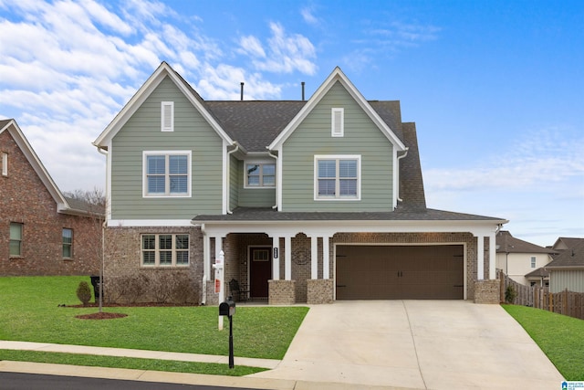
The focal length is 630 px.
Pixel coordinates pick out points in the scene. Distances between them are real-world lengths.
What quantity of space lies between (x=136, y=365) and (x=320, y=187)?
43.4 feet

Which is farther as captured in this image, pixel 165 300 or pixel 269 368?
pixel 165 300

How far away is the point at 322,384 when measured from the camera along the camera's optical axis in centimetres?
1280

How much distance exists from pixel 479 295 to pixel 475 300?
10.3 inches

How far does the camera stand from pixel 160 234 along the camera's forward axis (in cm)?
2492

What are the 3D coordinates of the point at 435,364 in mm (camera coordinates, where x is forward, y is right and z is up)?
(14867, 3396, -4010)

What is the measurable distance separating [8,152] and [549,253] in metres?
50.6

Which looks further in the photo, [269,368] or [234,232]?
[234,232]

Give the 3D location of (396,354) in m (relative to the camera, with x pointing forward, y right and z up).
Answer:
(15.72, 2.61, -3.99)

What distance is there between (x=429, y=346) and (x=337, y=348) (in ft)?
8.15

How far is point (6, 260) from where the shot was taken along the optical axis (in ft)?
102

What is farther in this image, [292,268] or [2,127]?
[2,127]

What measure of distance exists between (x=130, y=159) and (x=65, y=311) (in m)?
6.87

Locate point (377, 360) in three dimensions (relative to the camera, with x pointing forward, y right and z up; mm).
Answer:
(15172, 2057, -3982)

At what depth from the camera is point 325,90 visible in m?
25.2

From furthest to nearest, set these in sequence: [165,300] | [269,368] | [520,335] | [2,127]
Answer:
[2,127] > [165,300] > [520,335] > [269,368]

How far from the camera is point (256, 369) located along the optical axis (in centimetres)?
1372

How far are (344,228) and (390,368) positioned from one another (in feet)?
31.7

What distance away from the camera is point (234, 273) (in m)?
25.8

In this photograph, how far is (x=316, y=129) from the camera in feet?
83.1

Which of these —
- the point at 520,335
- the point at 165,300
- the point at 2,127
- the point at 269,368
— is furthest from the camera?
the point at 2,127

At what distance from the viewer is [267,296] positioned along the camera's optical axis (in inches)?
1062

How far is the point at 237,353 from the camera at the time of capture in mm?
15203
